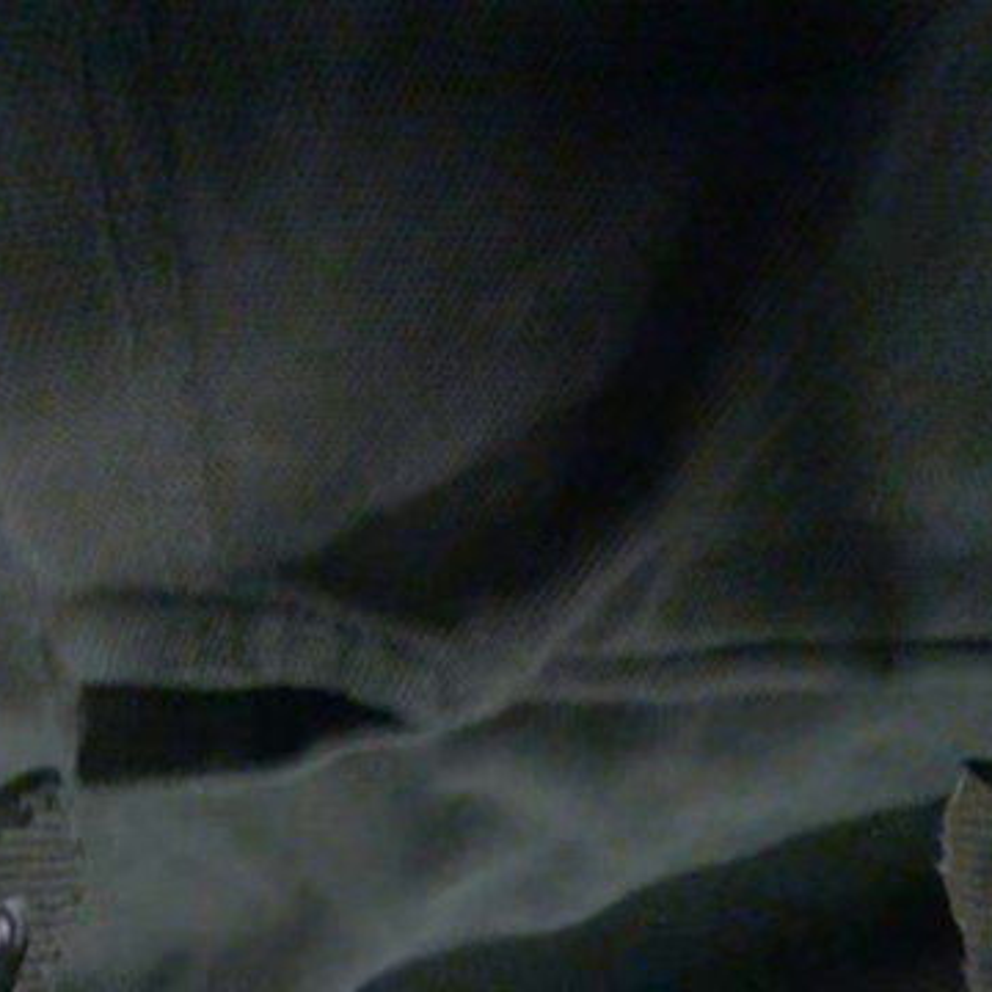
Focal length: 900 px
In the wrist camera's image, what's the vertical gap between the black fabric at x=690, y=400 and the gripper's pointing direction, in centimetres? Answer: 4.1 up
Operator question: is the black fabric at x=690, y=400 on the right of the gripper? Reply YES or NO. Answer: YES.
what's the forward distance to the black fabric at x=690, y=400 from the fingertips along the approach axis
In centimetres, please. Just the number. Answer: 1.5
